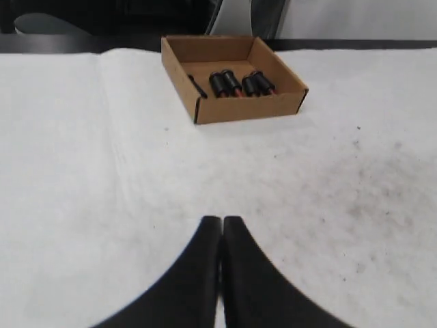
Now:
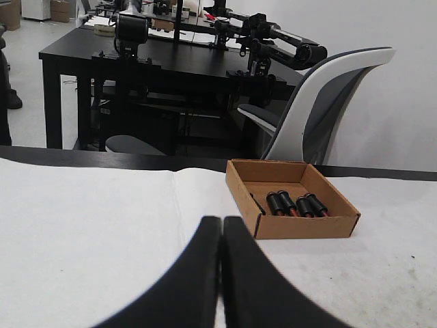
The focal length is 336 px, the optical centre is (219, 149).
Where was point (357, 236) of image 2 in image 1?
[304, 112]
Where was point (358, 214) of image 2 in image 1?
[306, 90]
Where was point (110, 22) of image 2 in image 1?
out of view
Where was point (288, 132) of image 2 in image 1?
[233, 0]
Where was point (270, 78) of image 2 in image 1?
out of view
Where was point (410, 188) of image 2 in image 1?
[360, 58]
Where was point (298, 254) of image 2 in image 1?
[243, 136]
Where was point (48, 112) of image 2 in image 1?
out of view
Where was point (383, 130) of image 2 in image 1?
out of view
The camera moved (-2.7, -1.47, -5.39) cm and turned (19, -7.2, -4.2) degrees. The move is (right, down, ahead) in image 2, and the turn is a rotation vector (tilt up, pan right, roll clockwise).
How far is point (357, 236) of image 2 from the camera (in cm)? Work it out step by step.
In image 1: (304, 112)
Lens distortion: small
With the camera's turn undone = (304, 112) rotated by (-19, 7.2, 4.2) degrees = (352, 234)
Disparity in x = 352 − 357 = -5 px, too small to triangulate
Estimated depth ≈ 49.0 cm
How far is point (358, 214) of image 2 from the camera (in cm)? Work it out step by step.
In image 1: (306, 90)
Lens distortion: small
With the camera's turn undone = (306, 90) rotated by (-19, 7.2, 4.2) degrees = (353, 211)
Disparity in x = 353 − 358 = -5 px, too small to triangulate
Estimated depth ≈ 47.2 cm
